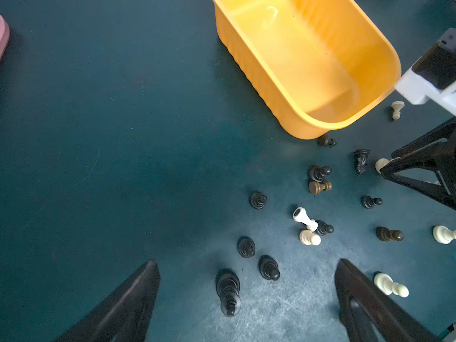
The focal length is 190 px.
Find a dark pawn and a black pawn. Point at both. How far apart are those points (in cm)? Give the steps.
Dark pawn: pixel (268, 265), depth ≈ 20.5 cm
Black pawn: pixel (258, 198), depth ≈ 21.1 cm
Difference across the image ≈ 6.6 cm
Depth difference = 21.1 - 20.5 = 0.6 cm
Total distance = sqrt(difference across the image^2 + depth difference^2) = sqrt(6.6^2 + 0.6^2) = 6.6 cm
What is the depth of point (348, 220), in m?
0.241
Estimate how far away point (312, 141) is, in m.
0.262
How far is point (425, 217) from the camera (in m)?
0.256
